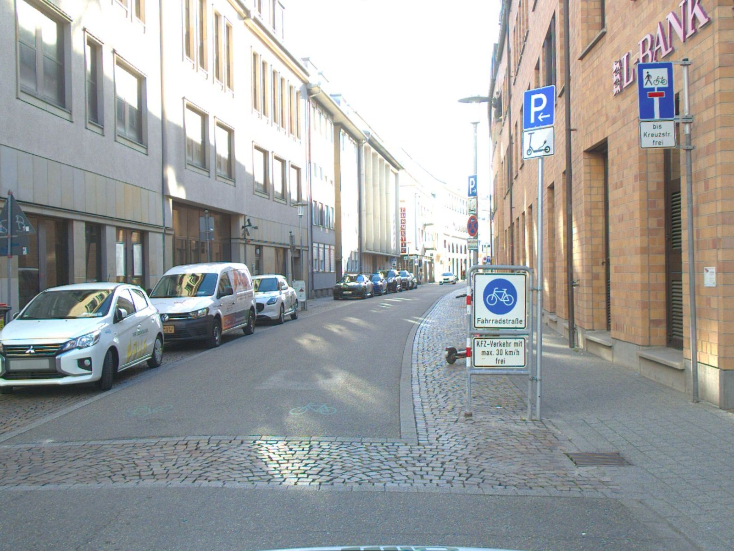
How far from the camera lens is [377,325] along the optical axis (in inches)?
813

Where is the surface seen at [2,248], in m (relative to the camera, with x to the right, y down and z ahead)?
(-6.74, -0.48, 13.61)

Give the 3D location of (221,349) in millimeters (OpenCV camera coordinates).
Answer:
(-3069, 1482, 15587)

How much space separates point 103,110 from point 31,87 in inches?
127

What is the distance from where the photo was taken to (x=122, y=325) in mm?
11226

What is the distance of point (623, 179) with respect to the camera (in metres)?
11.5

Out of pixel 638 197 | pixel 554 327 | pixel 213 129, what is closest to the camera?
pixel 638 197

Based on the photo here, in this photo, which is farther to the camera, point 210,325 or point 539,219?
point 539,219

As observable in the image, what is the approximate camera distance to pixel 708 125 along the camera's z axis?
8467mm

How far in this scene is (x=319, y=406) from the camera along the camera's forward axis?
8.71m

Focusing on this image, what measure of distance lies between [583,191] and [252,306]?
8.97 meters

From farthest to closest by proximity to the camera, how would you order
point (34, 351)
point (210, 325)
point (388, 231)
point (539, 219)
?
point (388, 231)
point (539, 219)
point (210, 325)
point (34, 351)

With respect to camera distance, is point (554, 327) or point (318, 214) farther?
point (318, 214)

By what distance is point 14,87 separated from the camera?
14.5 metres

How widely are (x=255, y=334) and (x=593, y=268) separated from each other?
8973 mm

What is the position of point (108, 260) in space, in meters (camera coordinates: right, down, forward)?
(-6.62, -0.37, 18.94)

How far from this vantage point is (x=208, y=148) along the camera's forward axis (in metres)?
27.1

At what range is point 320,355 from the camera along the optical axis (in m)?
13.6

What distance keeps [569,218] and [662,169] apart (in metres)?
5.96

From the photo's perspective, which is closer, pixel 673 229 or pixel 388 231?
pixel 673 229

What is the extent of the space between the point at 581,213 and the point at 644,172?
367 cm

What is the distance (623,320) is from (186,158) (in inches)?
675

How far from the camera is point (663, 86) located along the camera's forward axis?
10.5 m
